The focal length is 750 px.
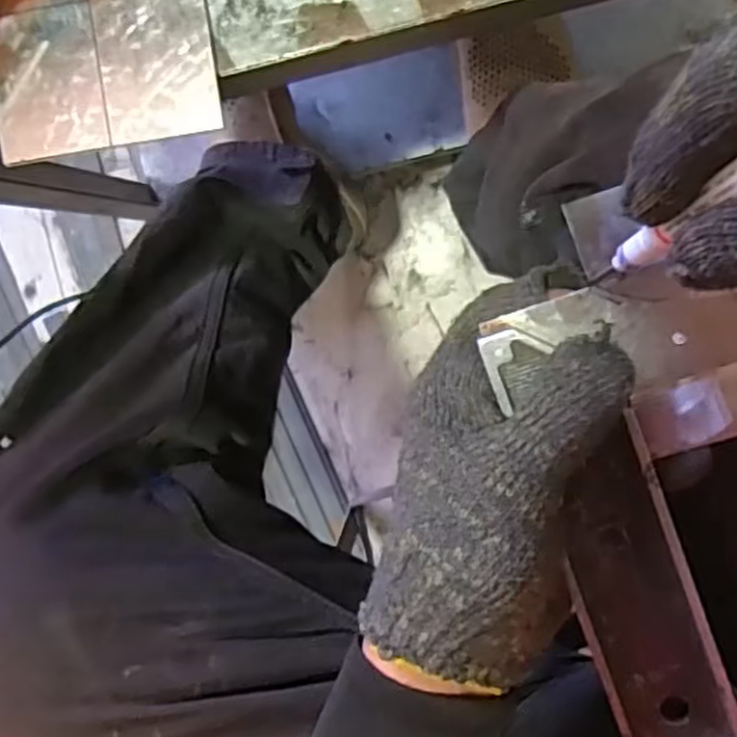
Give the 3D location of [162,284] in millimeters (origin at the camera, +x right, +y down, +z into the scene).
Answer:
(-150, -63, 557)

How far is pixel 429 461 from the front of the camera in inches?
10.57

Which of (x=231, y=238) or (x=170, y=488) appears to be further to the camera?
(x=231, y=238)

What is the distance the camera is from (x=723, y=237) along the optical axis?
19.6 cm

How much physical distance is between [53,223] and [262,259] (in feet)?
1.524

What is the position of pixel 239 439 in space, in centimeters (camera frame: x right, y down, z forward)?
(-7.7, 4.1, 46.8)

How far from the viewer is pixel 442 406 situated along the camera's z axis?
279 mm

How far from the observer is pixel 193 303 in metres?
0.527

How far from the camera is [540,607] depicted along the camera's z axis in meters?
0.263

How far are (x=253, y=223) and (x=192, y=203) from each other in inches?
2.41

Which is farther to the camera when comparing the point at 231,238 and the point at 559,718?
the point at 231,238

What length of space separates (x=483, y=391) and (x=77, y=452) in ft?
0.709

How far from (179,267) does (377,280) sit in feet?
1.199

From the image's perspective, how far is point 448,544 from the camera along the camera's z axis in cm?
25.3

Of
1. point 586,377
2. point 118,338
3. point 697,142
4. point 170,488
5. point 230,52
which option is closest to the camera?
point 697,142

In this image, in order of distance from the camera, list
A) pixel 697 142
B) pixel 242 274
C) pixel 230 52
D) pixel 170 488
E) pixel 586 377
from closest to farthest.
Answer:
1. pixel 697 142
2. pixel 586 377
3. pixel 230 52
4. pixel 170 488
5. pixel 242 274

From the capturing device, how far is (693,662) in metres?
0.296

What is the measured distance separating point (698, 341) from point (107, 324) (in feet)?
1.256

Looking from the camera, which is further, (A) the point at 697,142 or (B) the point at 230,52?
(B) the point at 230,52

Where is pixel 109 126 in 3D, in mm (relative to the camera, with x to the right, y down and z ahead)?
(-124, -117, 358)

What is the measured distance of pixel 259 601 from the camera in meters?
0.379

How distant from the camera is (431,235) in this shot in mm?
879

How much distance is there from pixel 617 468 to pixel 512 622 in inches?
2.77
